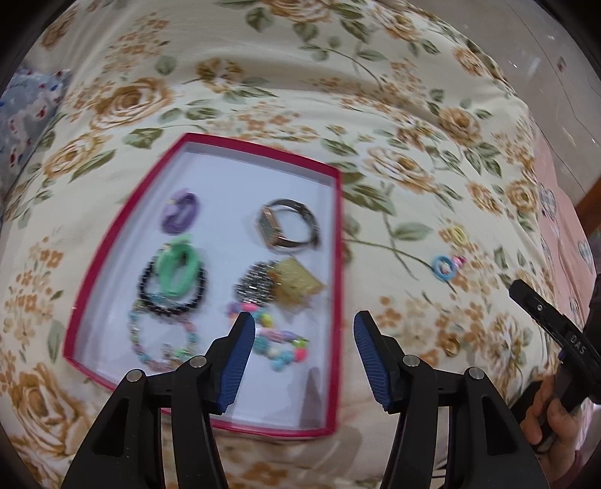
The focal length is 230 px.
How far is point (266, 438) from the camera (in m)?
0.125
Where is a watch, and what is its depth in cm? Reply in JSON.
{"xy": [268, 225], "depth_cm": 21.6}
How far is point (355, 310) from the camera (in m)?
0.216
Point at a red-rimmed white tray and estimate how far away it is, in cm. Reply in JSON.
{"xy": [234, 177], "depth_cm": 26.0}
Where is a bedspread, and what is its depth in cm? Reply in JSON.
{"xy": [376, 90], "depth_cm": 44.5}
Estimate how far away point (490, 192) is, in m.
0.483
